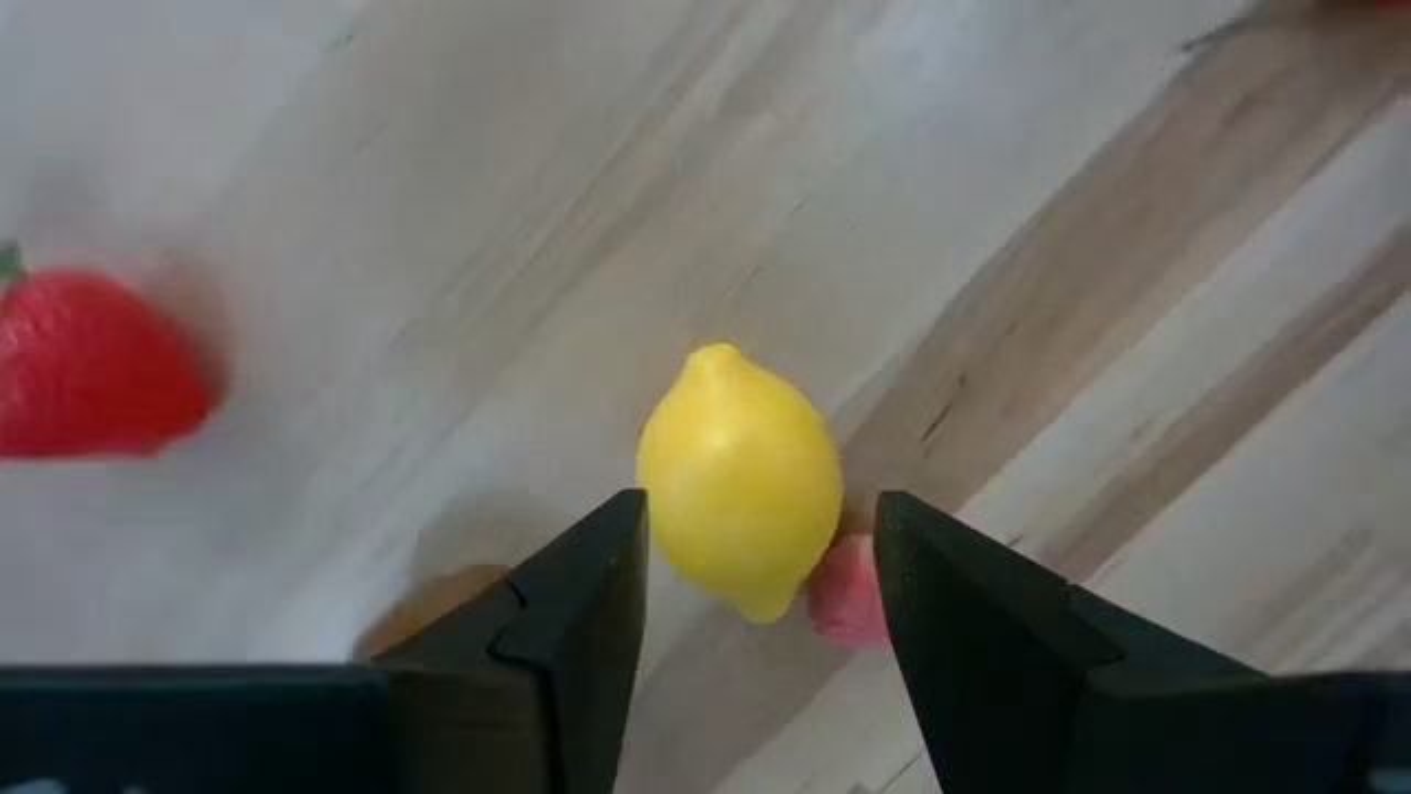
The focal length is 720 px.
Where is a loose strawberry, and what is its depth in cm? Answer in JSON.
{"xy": [89, 362], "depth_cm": 13.4}
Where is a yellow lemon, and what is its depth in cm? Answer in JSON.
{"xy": [739, 479], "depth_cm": 13.7}
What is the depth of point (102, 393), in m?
0.14
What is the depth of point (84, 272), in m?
0.14
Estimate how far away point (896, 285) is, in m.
0.17
